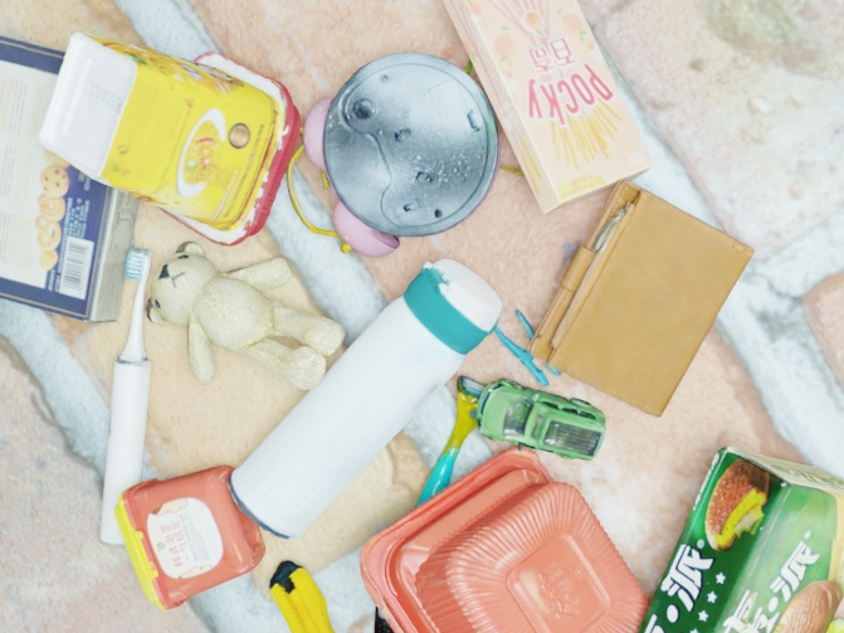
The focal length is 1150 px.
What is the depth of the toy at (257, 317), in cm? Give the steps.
Edge pixels: (150, 320), (335, 322)
True size ≈ 12.7 cm
Apparent size = √((335 − 150)² + (322 − 320)²) = 185 px
Distance from the camera = focal length × true size / apparent size = 1150 × 12.7 / 185 = 78.9 cm
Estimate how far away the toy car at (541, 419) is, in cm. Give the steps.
Edge pixels: (459, 385), (605, 422)
True size ≈ 10.3 cm
Apparent size = √((605 − 459)² + (422 − 385)²) = 151 px
Distance from the camera = focal length × true size / apparent size = 1150 × 10.3 / 151 = 78.4 cm
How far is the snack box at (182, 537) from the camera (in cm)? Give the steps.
Edge pixels: (138, 580), (258, 526)
True size ≈ 9.4 cm
Apparent size = √((258 − 138)² + (580 − 526)²) = 132 px
Distance from the camera = focal length × true size / apparent size = 1150 × 9.4 / 132 = 81.9 cm
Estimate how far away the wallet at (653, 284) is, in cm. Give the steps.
Edge pixels: (688, 214), (590, 387)
True size ≈ 13.1 cm
Apparent size = √((688 − 590)² + (387 − 214)²) = 199 px
Distance from the camera = focal length × true size / apparent size = 1150 × 13.1 / 199 = 75.7 cm
